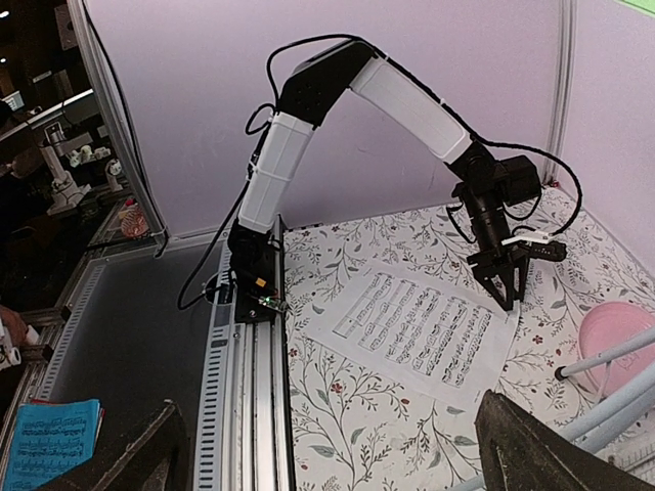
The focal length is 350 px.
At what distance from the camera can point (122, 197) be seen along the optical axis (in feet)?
3.490

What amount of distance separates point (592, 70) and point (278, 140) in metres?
0.707

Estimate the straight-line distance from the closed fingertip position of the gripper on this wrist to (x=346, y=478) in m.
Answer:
0.344

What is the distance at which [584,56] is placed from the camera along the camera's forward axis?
56.4 centimetres

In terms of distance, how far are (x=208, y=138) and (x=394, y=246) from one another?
441 mm

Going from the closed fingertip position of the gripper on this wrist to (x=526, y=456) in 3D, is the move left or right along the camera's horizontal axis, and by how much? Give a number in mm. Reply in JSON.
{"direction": "right", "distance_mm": 48}

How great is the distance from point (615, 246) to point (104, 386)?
1.030 meters

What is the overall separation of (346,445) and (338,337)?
174 millimetres

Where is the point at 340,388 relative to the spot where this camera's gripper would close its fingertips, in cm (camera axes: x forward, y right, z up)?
(36.0, 1.4, -14.7)

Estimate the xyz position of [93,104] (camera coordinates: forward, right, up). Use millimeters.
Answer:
(663, -568, 335)

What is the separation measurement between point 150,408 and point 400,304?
0.435 m

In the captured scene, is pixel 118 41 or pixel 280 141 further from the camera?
pixel 118 41

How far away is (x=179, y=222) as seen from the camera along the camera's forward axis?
788mm

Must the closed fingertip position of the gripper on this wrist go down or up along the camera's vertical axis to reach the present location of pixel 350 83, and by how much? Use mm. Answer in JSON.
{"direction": "up", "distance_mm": 243}

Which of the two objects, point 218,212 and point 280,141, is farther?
point 218,212

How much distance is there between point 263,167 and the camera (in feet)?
1.549

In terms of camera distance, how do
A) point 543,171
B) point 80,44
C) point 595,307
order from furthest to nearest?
point 543,171 → point 80,44 → point 595,307

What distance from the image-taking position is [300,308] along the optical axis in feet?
1.914

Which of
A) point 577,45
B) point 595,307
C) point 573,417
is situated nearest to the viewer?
point 573,417

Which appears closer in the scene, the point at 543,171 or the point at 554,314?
the point at 554,314

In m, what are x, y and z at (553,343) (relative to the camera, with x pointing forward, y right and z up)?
(0.442, 0.341, -0.151)

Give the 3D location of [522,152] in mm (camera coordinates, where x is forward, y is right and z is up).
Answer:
(778, 493, 232)

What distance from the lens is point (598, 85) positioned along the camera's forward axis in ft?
1.815

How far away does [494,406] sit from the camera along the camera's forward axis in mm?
87

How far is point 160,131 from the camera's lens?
650 millimetres

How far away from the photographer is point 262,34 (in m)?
0.566

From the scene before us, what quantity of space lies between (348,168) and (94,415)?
2.301 ft
